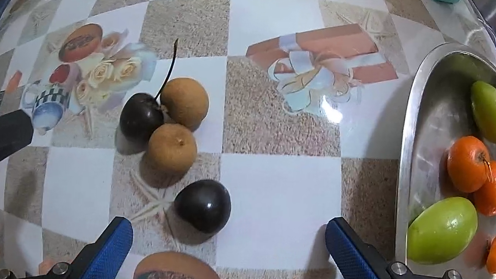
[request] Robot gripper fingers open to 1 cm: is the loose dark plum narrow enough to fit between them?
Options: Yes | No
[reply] No
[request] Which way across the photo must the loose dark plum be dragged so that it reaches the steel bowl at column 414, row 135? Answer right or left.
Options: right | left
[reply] right
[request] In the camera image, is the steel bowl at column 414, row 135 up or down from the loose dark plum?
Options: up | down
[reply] up
